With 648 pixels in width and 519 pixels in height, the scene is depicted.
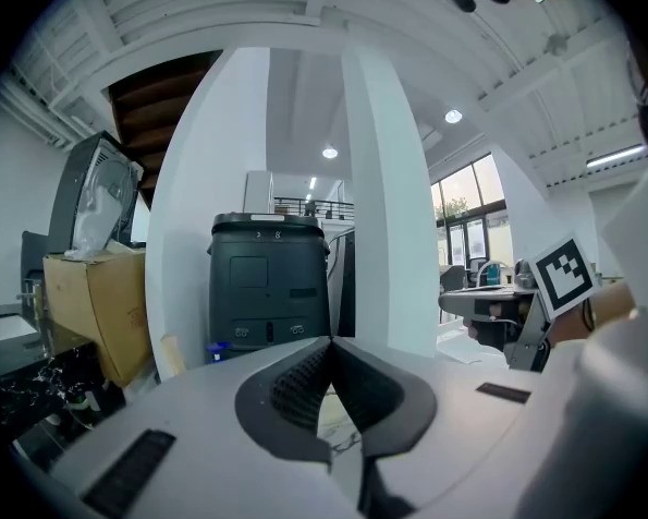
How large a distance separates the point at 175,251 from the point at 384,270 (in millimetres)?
817

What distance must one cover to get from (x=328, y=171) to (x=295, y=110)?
7.878ft

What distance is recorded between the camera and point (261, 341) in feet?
2.07

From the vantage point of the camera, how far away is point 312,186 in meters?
5.61

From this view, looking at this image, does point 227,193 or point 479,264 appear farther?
point 479,264

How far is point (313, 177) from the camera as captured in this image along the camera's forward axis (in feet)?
17.22

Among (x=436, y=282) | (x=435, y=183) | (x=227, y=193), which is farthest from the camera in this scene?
(x=435, y=183)

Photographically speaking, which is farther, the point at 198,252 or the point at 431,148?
the point at 431,148

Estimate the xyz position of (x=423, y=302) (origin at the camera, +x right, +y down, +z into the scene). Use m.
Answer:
(0.306, 0.136, 0.457)

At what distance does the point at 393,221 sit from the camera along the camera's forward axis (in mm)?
444

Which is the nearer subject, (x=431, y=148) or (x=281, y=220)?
(x=281, y=220)

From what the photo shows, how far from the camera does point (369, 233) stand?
0.54m

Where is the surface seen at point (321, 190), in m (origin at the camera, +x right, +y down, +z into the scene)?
(-0.087, -2.549, 5.760)

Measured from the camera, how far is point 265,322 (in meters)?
0.64

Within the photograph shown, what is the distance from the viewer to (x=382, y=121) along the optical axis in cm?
46.3

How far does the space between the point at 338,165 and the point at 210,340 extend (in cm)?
577.1

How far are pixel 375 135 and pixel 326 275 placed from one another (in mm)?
623

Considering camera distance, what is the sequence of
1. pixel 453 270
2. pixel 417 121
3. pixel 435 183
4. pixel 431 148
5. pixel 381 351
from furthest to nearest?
pixel 435 183, pixel 431 148, pixel 417 121, pixel 453 270, pixel 381 351

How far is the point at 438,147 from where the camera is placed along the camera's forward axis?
13.175 ft

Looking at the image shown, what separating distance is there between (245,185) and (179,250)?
134.7cm

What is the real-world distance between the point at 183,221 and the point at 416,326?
39.93 inches

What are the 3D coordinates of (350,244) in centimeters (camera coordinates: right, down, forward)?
(15.7, -8.8, 97.5)

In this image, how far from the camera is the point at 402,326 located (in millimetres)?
435
